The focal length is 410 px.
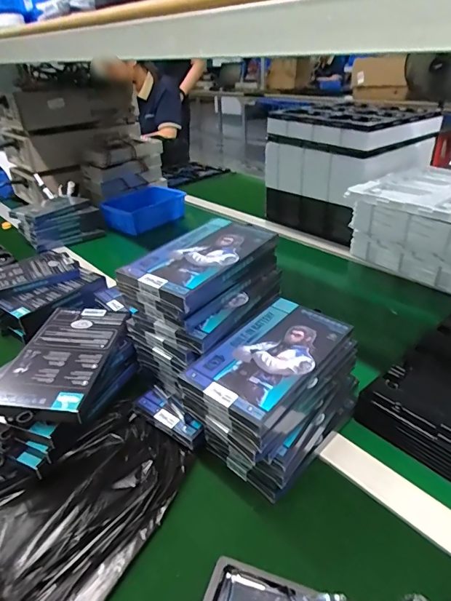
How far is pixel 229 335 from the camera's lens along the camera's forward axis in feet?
1.41

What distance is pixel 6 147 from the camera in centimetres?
113.5

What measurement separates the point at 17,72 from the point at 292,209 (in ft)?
2.79

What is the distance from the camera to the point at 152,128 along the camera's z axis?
1.71 meters

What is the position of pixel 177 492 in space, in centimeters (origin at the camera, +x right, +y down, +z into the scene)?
(-4.9, 19.6, 41.6)

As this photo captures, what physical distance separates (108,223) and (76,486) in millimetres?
731

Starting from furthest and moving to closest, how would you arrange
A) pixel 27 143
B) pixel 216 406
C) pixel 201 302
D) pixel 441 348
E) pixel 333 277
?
pixel 27 143, pixel 333 277, pixel 441 348, pixel 201 302, pixel 216 406

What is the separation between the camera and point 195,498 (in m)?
0.41

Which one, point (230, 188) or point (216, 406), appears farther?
point (230, 188)

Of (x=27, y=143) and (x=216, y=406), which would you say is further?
(x=27, y=143)

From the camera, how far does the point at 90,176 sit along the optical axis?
1066 mm

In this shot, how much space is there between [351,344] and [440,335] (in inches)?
7.98

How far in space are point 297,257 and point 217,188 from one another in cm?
59.0

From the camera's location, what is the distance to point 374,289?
35.37 inches

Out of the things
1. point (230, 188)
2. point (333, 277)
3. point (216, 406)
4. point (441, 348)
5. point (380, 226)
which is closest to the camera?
point (216, 406)

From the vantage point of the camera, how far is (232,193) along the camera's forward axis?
4.847 ft

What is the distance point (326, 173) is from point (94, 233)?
0.57 meters

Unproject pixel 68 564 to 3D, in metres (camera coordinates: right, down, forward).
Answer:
(-0.138, 0.231, 0.357)

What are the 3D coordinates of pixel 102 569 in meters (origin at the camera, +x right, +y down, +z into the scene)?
(-0.106, 0.233, 0.355)

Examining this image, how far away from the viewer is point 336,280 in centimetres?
95.6

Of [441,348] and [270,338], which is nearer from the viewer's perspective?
[270,338]

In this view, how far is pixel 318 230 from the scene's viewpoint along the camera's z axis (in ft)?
3.25

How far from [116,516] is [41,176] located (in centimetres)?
92.9
